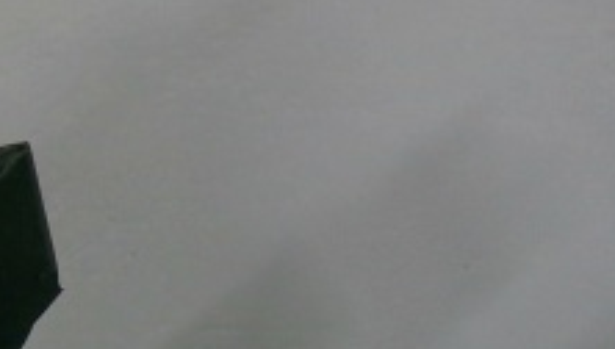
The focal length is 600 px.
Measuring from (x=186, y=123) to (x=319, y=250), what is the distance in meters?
0.051

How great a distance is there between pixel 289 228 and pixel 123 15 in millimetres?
81

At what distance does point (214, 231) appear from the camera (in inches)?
6.11

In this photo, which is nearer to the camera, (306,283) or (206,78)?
(306,283)

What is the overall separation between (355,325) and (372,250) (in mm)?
20

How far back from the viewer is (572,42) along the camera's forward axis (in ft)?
0.590

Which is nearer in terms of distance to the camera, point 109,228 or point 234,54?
point 109,228

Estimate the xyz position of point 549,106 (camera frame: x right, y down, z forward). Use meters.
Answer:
(0.069, -0.019, 0.171)

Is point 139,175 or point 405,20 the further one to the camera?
point 405,20

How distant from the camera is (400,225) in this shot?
0.157 meters

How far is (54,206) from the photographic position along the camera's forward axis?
15.7 cm

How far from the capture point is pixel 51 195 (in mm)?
158

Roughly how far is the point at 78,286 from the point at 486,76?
125 millimetres

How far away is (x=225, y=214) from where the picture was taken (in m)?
0.157

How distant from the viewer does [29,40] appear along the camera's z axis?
0.176 metres

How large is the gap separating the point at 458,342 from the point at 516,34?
0.306ft

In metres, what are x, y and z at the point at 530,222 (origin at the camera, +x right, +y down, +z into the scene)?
(0.059, 0.013, 0.158)

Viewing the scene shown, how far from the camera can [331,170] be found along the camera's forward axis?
0.533ft

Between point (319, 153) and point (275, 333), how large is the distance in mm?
50

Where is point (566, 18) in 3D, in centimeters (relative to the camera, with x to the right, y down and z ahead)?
(7.8, -4.7, 18.3)

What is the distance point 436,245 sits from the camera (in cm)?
15.5
